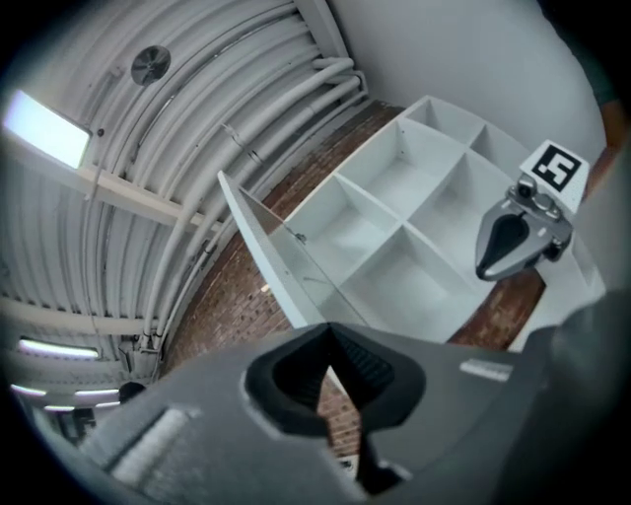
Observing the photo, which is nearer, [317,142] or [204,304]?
[317,142]

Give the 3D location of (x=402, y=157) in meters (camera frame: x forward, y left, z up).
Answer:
(0.660, -0.446, 0.498)

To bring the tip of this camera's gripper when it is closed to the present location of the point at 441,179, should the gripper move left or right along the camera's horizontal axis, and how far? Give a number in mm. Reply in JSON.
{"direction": "right", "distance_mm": 385}

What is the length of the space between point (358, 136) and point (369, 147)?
555mm

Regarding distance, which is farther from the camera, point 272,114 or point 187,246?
point 187,246

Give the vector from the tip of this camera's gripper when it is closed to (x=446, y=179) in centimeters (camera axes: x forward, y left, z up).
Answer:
(29.1, -43.9, 30.5)

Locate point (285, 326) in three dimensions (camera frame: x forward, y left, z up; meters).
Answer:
(0.821, 0.203, -0.461)

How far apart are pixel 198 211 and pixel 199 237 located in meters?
0.199

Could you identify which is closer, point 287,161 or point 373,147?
point 373,147

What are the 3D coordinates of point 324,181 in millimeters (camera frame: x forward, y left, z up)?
(518, -20, 251)

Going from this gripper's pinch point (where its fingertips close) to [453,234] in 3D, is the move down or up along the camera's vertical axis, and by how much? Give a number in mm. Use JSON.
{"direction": "up", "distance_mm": 123}

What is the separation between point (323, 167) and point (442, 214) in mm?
787

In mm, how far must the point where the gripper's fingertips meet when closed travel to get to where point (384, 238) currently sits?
345

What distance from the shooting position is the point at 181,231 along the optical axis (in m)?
0.838

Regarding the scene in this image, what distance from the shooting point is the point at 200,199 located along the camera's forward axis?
0.798m

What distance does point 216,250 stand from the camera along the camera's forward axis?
119.9 centimetres

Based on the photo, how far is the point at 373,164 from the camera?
2.042ft

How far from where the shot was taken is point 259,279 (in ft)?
3.167

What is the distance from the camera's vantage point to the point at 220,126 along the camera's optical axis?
78.7cm

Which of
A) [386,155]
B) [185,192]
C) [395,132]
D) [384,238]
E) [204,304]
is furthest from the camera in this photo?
[204,304]

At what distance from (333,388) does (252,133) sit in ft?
4.999

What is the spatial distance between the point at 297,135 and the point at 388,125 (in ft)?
2.250

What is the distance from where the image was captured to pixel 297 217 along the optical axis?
1.809 ft

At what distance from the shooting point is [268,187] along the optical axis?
109.1 centimetres

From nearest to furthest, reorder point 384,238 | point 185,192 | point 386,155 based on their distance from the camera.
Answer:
point 384,238, point 386,155, point 185,192

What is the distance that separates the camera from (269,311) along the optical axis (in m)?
0.886

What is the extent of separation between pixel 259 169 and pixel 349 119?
0.849m
